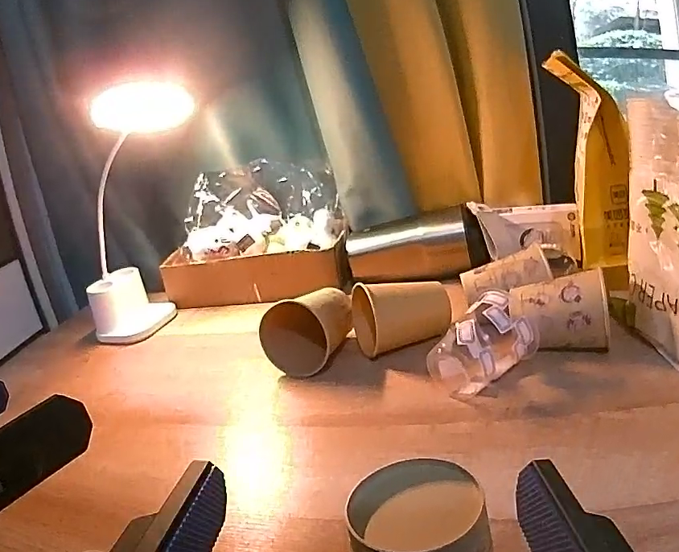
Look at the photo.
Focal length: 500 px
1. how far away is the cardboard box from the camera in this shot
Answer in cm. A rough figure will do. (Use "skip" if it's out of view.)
63 cm
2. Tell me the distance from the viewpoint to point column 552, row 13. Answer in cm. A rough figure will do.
62 cm
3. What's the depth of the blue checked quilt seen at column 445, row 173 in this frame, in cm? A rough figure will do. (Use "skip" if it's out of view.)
skip
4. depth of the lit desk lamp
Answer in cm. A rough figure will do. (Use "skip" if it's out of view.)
64 cm
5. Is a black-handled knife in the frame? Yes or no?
no
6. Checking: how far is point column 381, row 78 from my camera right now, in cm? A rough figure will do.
63 cm
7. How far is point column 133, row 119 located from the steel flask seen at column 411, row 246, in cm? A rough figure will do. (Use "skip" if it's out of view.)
39 cm
